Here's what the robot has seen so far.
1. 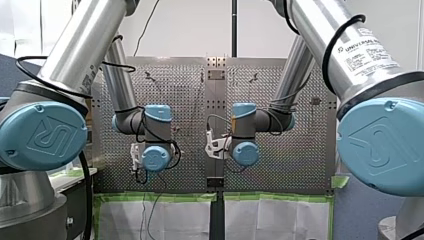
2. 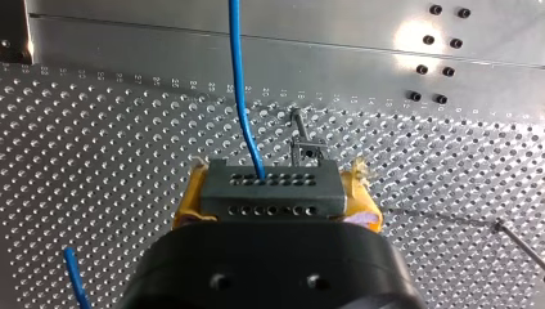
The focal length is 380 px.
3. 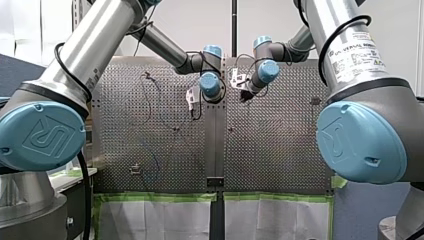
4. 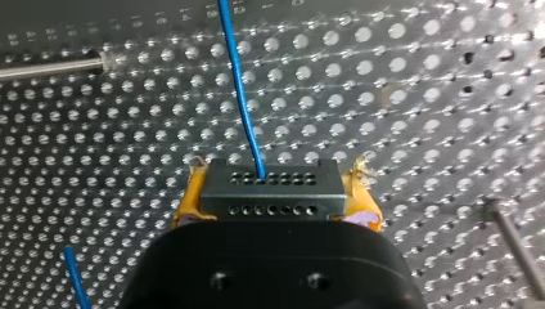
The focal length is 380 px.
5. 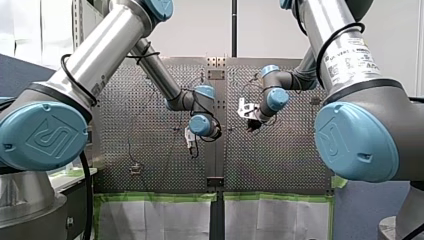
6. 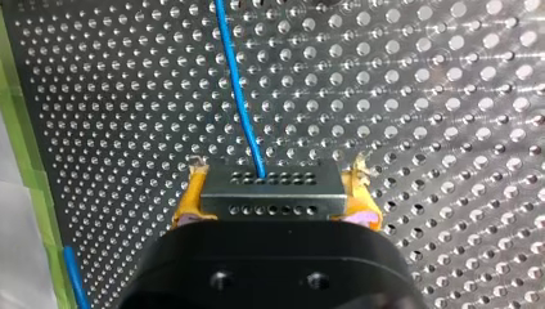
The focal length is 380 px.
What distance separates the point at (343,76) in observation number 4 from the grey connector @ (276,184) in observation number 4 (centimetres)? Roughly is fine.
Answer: 15 centimetres.
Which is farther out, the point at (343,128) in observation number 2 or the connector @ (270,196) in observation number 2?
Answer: The point at (343,128) in observation number 2.
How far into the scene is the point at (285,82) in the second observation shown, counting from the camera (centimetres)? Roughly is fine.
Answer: 43 centimetres.
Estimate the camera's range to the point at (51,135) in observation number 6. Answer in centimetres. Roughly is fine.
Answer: 46 centimetres.
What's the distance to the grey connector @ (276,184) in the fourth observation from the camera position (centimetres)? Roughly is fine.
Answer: 12 centimetres.
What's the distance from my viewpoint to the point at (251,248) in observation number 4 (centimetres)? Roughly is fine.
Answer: 8 centimetres.
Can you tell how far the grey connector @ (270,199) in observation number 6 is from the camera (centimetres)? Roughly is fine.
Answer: 12 centimetres.
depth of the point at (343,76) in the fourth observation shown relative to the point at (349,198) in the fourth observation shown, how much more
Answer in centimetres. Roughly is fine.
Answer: 13 centimetres.
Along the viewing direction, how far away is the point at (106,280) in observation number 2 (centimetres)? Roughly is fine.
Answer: 52 centimetres.
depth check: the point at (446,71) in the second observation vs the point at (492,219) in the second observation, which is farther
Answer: The point at (492,219) in the second observation.
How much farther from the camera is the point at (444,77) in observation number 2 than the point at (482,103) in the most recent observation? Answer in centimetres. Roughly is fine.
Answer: 17 centimetres.
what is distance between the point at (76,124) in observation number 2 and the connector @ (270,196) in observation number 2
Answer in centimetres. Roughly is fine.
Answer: 40 centimetres.
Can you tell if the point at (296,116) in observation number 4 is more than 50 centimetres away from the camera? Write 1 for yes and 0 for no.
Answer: 0
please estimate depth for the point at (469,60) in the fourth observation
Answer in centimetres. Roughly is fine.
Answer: 23 centimetres.
